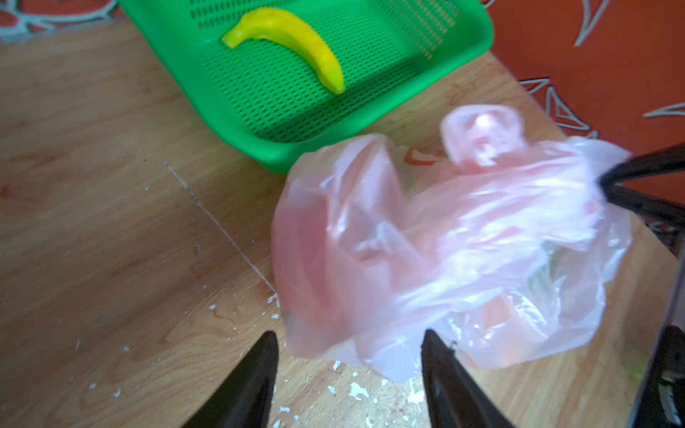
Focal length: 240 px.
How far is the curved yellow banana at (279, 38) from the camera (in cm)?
29.5
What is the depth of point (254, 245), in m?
0.24
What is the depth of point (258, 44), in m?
0.32
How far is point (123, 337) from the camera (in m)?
0.19
